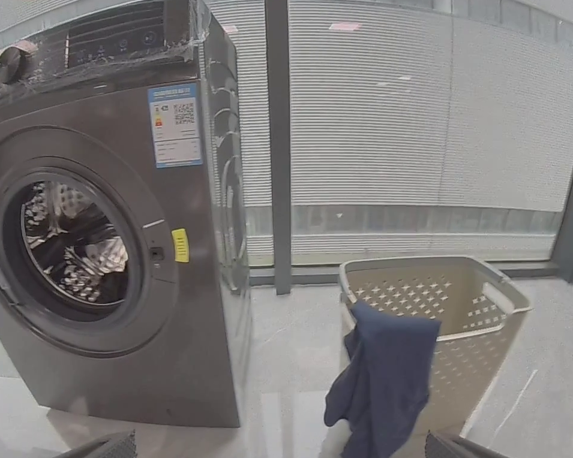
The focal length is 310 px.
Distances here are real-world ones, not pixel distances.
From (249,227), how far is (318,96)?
0.566 meters

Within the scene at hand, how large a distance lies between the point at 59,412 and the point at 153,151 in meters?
0.764

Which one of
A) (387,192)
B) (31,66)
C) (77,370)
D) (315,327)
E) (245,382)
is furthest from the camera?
(387,192)

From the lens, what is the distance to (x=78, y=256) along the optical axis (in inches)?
31.27

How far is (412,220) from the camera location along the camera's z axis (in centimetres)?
131.1

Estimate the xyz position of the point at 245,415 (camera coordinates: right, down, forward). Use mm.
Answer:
(-99, 447, 663)

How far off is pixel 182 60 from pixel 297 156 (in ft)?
2.776

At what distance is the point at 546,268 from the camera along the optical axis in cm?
134.2

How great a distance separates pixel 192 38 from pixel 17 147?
33.9 centimetres

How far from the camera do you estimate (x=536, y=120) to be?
45.61 inches

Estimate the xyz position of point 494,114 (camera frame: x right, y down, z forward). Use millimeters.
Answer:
(861, -500, 1153)

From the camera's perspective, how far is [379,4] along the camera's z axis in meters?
1.006

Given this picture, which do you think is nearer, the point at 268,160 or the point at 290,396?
the point at 290,396

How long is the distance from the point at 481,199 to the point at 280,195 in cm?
91.2

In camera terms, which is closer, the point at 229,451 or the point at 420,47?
the point at 229,451

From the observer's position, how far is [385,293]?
732mm

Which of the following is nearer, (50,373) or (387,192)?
(50,373)

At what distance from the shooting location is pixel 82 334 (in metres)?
0.530

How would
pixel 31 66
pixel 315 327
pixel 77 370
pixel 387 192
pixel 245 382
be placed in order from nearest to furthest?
pixel 31 66 < pixel 77 370 < pixel 245 382 < pixel 315 327 < pixel 387 192

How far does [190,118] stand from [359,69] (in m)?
0.908

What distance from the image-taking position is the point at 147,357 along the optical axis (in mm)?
543

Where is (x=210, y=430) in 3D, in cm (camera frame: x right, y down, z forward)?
(-17.9, 47.4, 62.8)

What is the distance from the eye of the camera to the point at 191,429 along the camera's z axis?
0.627m
